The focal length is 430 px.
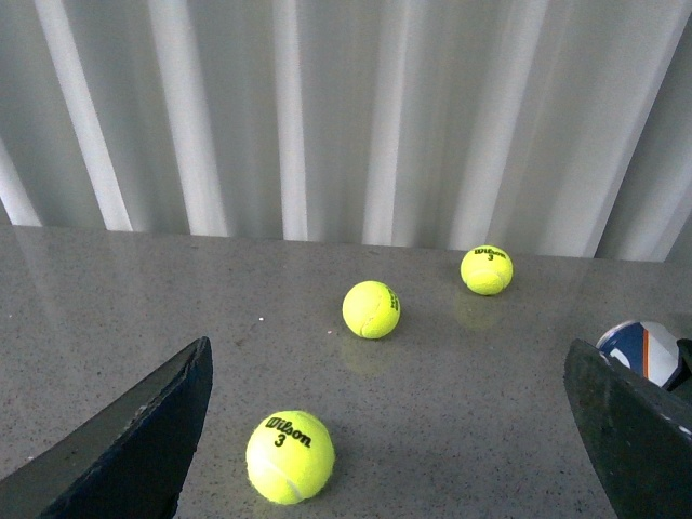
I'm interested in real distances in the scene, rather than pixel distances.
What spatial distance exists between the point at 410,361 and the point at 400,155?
30.0 centimetres

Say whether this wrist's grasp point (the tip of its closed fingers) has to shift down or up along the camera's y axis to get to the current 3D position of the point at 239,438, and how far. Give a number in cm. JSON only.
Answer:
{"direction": "down", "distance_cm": 13.4}

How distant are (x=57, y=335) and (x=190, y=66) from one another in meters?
0.370

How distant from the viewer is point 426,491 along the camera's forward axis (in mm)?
354

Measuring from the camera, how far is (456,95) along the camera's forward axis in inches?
23.40

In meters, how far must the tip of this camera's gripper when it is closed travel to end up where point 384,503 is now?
0.297

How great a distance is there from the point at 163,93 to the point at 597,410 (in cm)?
64.8

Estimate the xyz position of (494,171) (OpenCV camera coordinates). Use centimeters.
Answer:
(21.9, -13.9, 63.3)

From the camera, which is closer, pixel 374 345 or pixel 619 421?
pixel 619 421

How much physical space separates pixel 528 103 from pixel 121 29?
0.551 meters

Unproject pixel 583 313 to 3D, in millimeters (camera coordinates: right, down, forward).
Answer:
(325, 65, 586)

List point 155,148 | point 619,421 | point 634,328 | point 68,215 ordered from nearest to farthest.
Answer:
1. point 619,421
2. point 634,328
3. point 155,148
4. point 68,215

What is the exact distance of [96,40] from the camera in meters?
0.555

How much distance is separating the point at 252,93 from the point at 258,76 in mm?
27

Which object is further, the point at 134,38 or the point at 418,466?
the point at 134,38

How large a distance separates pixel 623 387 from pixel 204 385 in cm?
8.5

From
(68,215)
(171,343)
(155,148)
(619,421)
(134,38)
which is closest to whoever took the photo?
(619,421)

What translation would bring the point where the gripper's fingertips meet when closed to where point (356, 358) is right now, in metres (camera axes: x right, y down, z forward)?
(0.003, 0.082, 0.382)

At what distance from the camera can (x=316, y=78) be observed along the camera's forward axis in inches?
22.40

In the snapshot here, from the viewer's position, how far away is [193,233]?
0.716 m

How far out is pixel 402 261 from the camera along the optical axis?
67.7 centimetres

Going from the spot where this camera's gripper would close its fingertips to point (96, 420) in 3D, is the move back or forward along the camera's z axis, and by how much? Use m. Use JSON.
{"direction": "back", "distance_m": 0.030}

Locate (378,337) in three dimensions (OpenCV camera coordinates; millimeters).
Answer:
(40, 86, 514)

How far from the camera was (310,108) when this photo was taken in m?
0.587

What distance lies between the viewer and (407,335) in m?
0.524

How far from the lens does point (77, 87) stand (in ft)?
1.881

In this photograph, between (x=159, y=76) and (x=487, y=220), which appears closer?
(x=159, y=76)
